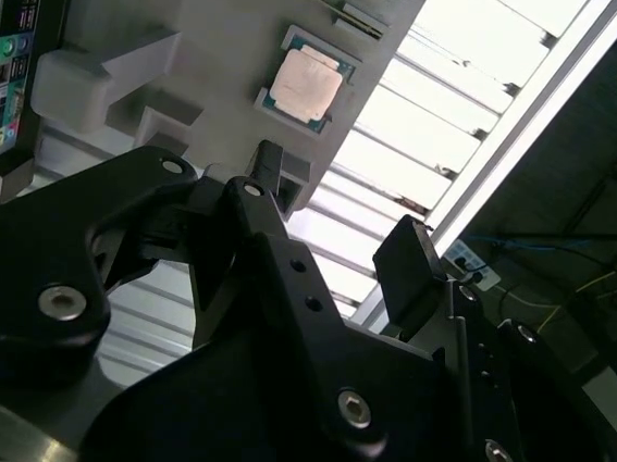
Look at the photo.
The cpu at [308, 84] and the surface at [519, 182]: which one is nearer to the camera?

the cpu at [308, 84]

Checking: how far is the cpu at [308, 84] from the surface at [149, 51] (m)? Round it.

0.11 m

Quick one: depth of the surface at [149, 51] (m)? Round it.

0.26 m

